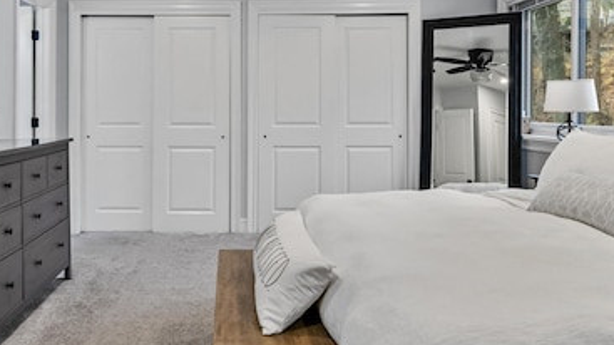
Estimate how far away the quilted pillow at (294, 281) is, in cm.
157.7
